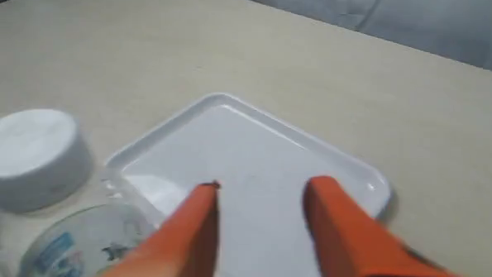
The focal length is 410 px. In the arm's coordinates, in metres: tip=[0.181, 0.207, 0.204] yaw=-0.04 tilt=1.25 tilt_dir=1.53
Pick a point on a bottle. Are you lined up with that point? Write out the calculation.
Bottle: at (45, 201)
Where the gripper would land if it went straight down: below the image
Offset right in the image ≈ -0.084 m
Offset up in the image ≈ 0.025 m
Image right, in the arm's axes = (cos(yaw), sin(yaw)) = (cos(-0.04), sin(-0.04)) = (0.999, -0.040)
Image up, in the arm's axes = (-sin(yaw), cos(yaw)) = (0.040, 0.999)
Move = offset right · image right + offset up · image up = -0.084 · (0.999, -0.040) + 0.025 · (0.040, 0.999) = (-0.083, 0.028) m
Target = tip + move = (0.181, 0.207) + (-0.083, 0.028) = (0.098, 0.235) m
Distance to move = √((-0.083)² + 0.028²) = 0.088 m
Lined up (within 0.02 m)? 0.088 ≥ 0.02, so no
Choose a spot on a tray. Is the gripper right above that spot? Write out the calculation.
Tray: at (255, 169)
Where the gripper would land if it went straight down: below the image
Offset right in the image ≈ -0.004 m
Offset up in the image ≈ 0.226 m
Image right, in the arm's axes = (cos(yaw), sin(yaw)) = (cos(-0.04), sin(-0.04)) = (0.999, -0.040)
Image up, in the arm's axes = (-sin(yaw), cos(yaw)) = (0.040, 0.999)
Move = offset right · image right + offset up · image up = -0.004 · (0.999, -0.040) + 0.226 · (0.040, 0.999) = (0.005, 0.226) m
Target = tip + move = (0.181, 0.207) + (0.005, 0.226) = (0.186, 0.433) m
Distance to move = √(0.005² + 0.226²) = 0.226 m
Lined up (within 0.02 m)? 0.226 ≥ 0.02, so no
